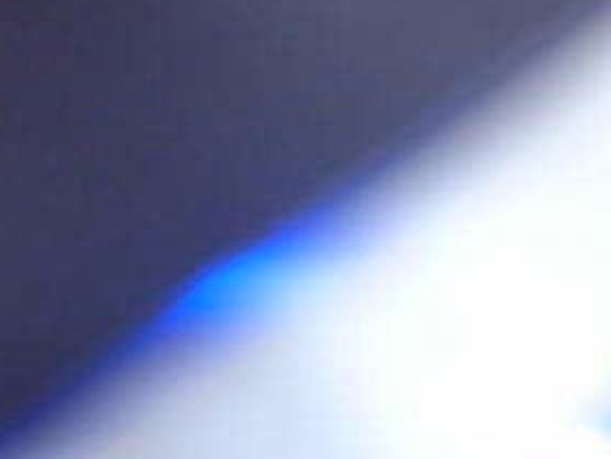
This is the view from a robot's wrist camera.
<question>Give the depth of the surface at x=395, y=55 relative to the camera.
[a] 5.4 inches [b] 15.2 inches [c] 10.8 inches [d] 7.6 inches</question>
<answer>a</answer>
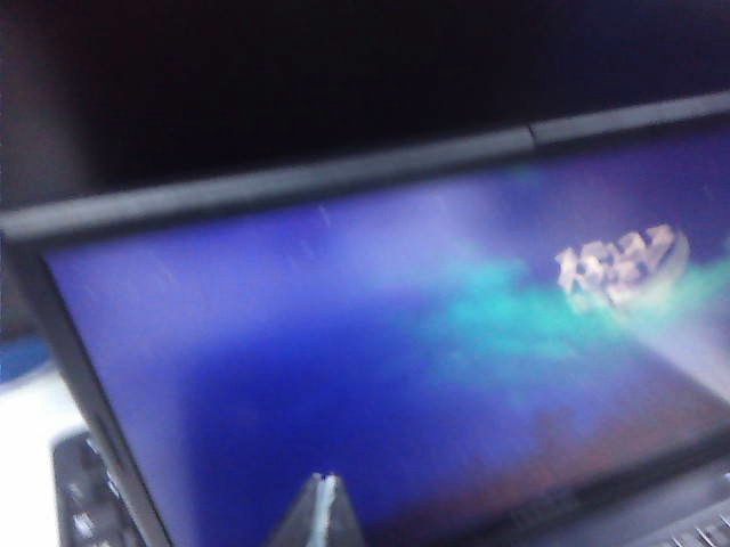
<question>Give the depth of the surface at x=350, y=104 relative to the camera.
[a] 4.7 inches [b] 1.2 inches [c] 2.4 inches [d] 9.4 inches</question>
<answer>d</answer>
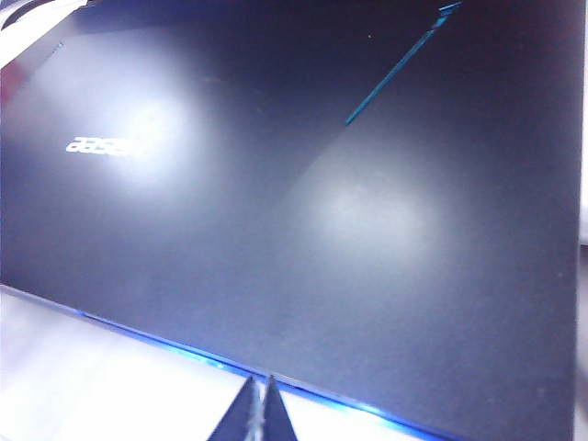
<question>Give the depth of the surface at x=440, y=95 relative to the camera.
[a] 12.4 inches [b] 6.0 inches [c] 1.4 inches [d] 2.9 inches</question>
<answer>b</answer>
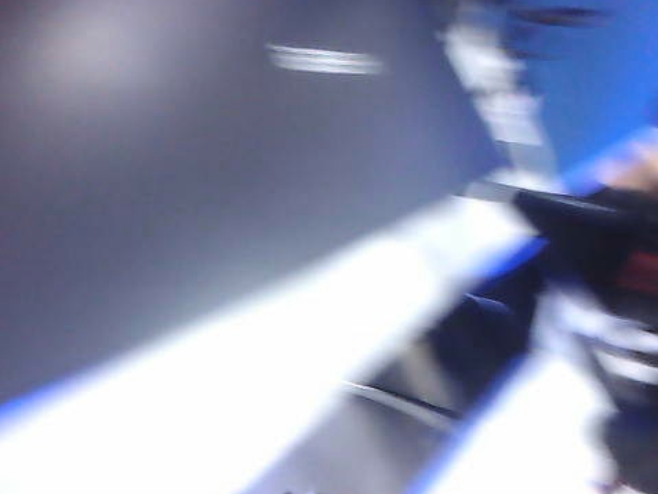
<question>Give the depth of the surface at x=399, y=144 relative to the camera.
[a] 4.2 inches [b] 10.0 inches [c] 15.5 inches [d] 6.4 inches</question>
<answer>b</answer>
